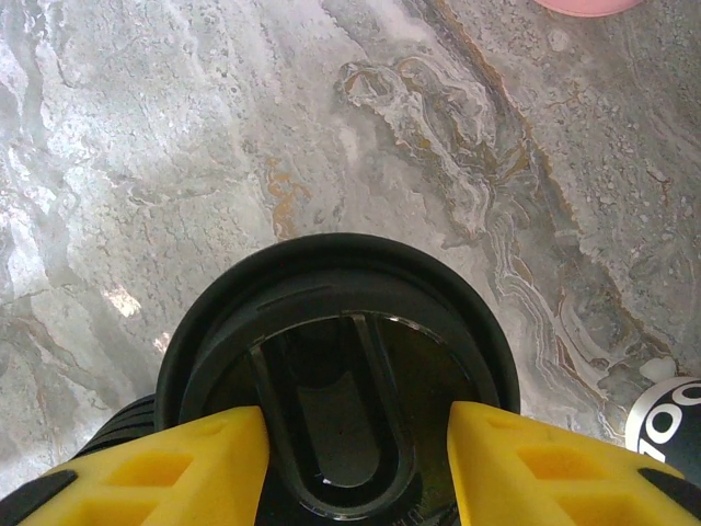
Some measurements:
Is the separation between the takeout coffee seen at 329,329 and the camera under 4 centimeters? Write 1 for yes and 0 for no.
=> 0
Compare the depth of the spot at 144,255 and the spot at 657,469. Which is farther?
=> the spot at 144,255
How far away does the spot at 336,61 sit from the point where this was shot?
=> 20.4 centimeters
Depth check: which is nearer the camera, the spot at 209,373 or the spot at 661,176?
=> the spot at 209,373
